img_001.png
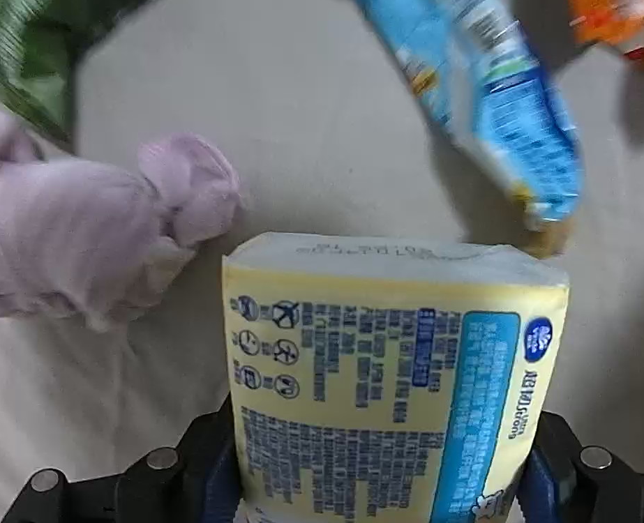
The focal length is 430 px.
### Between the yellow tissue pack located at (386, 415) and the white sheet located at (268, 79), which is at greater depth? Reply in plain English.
The white sheet.

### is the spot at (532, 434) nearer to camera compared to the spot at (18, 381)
Yes

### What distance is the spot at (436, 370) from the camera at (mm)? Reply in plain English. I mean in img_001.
Estimated at 75 mm.

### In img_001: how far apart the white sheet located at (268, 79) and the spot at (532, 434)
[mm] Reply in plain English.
114 mm or so.

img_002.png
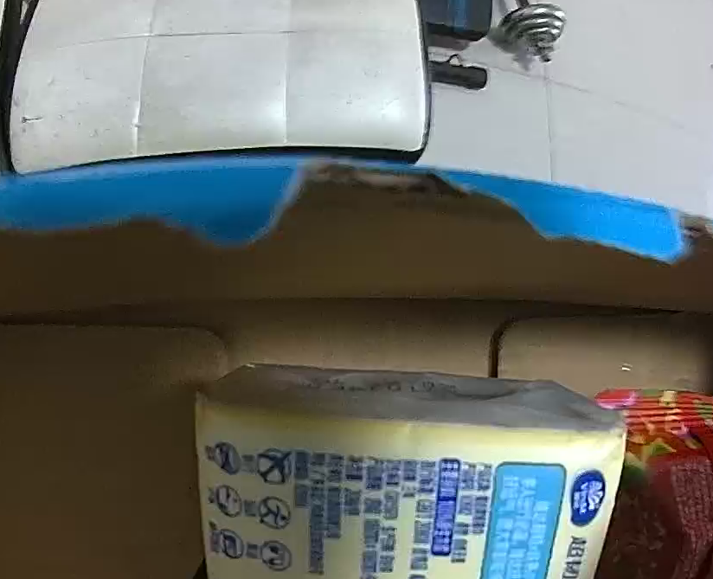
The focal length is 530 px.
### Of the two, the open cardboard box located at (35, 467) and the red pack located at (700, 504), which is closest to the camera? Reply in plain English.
The red pack is the nearer one.

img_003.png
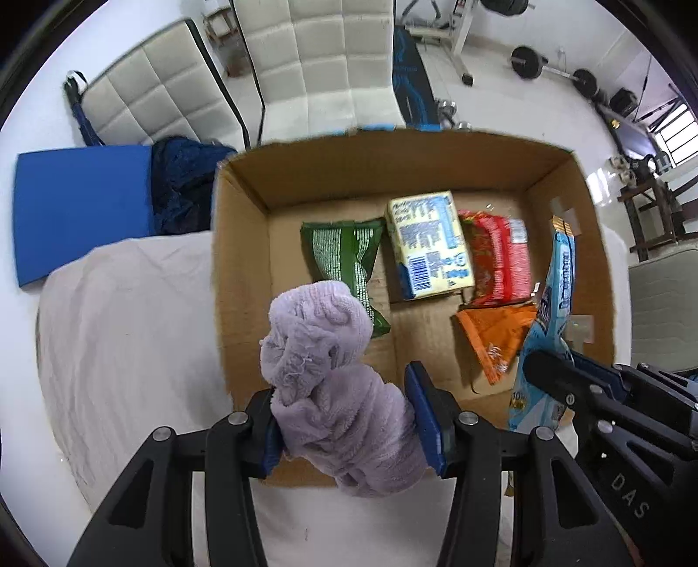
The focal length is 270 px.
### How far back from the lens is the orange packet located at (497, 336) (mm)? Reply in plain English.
I'd estimate 221 mm.

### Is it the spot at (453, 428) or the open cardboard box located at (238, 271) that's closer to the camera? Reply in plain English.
Pretty sure it's the spot at (453, 428).

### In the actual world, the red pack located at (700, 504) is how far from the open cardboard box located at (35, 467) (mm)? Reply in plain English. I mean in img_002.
My estimate is 180 mm.

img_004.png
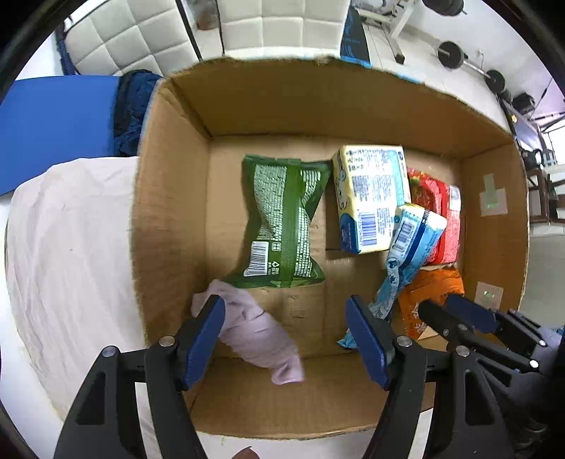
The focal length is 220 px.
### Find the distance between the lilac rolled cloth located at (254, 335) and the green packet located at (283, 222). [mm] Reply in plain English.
About 92 mm apart.

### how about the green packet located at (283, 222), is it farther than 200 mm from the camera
No

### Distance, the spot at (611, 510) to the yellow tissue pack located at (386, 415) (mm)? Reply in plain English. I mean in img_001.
Straight line: 49 mm.

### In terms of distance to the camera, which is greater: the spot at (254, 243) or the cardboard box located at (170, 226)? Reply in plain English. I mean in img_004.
The spot at (254, 243) lies farther out.

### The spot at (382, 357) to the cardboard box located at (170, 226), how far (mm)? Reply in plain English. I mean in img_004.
They're about 144 mm apart.

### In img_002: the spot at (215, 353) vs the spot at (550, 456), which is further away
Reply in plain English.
Probably the spot at (215, 353).

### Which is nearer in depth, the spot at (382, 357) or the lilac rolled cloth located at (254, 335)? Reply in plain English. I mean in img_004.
The spot at (382, 357), I think.

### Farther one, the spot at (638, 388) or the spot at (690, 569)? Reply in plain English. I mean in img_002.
The farther one is the spot at (638, 388).

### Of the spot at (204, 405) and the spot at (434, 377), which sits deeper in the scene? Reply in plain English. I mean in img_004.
The spot at (204, 405).

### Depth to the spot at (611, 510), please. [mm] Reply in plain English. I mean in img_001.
I'd estimate 56 mm.

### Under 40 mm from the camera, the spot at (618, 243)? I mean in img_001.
No

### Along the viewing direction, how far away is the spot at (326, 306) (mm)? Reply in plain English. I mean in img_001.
Approximately 76 mm.

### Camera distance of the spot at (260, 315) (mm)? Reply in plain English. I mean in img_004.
I'd say 174 mm.

